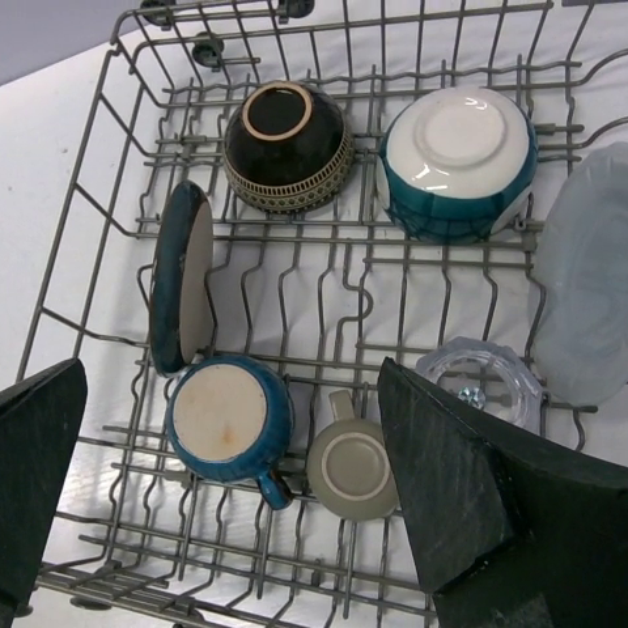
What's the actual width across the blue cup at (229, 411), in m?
My estimate is 0.081 m.
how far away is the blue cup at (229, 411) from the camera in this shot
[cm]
I'd say 32.6 cm.
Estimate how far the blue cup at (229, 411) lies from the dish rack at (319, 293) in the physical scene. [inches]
roughly 5.2 in
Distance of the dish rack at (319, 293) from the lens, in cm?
I'd estimate 41.0 cm.
